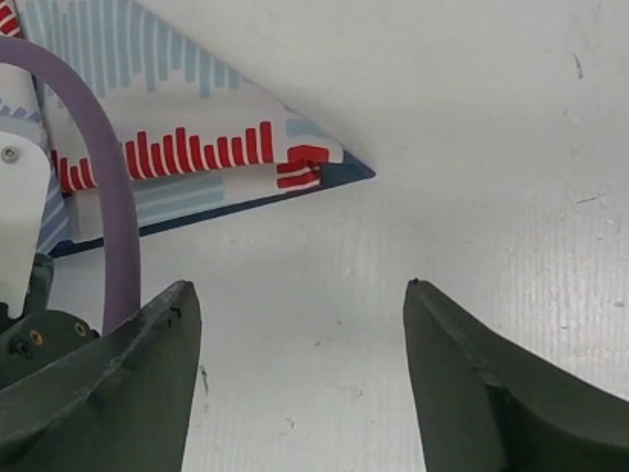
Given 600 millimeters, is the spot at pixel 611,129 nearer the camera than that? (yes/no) Yes
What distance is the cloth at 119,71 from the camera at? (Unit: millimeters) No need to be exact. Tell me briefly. Close to 368 millimeters.
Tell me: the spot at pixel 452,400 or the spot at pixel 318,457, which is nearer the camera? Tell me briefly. The spot at pixel 452,400, it seems.
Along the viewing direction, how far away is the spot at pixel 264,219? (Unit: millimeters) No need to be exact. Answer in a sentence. Its depth is about 368 millimeters.
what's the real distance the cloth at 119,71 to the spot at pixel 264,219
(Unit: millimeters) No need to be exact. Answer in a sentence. The distance is about 120 millimeters.
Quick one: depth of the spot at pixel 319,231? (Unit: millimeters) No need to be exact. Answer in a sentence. It's about 360 millimeters away.
